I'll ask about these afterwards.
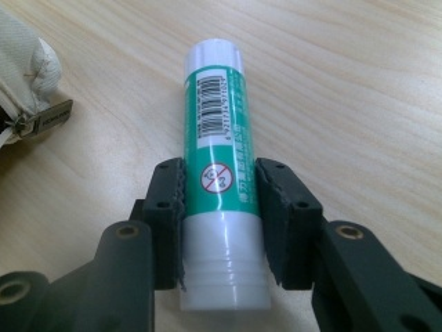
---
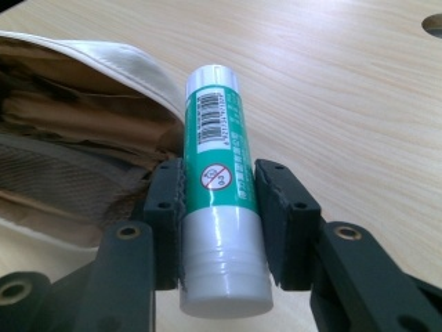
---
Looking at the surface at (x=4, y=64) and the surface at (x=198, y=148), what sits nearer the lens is the surface at (x=198, y=148).
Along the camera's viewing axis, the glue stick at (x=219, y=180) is 9.6 centimeters out.
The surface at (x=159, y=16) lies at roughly 38.6 centimeters from the camera.
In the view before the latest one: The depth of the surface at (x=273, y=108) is 13.9 centimeters.
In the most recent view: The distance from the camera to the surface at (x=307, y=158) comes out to 24.0 centimeters.
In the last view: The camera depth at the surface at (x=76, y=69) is 18.0 centimeters.
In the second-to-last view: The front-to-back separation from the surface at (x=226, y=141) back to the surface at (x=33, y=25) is 6.2 centimeters.
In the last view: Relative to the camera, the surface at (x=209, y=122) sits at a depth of 12.5 centimeters.
